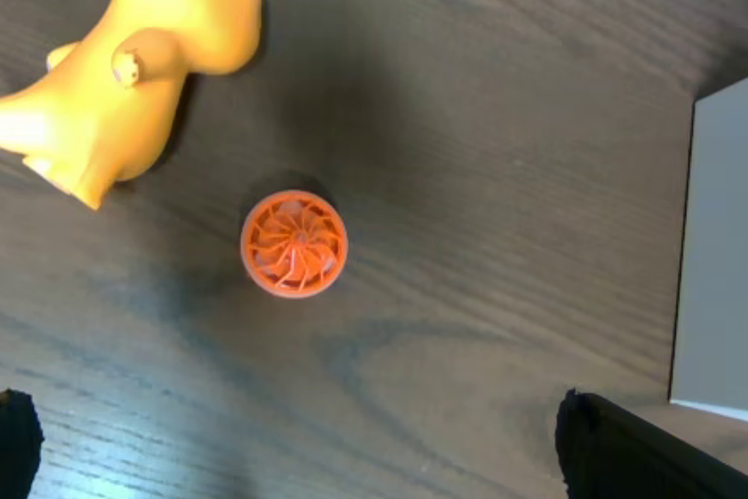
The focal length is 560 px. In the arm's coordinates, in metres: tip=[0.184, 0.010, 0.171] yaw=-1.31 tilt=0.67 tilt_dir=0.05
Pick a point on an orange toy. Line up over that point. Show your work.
Orange toy: at (86, 122)
Where the gripper would land: (228, 368)
Gap right in the image ≈ -0.064 m
Gap up in the image ≈ 0.100 m
Image right, in the arm's axes = (cos(yaw), sin(yaw)) = (cos(-1.31), sin(-1.31)) = (0.258, -0.966)
Image up, in the arm's axes = (-sin(yaw), cos(yaw)) = (0.966, 0.258)
Move = gap right × image right + gap up × image up = -0.064 × (0.258, -0.966) + 0.100 × (0.966, 0.258) = (0.080, 0.088) m
Goal = tip + move = (0.184, 0.010) + (0.080, 0.088) = (0.264, 0.098) m
Length of the move = √(0.080² + 0.088²) = 0.119 m
Lined up before moving (within 0.02 m)? 0.119 ≥ 0.02, so no
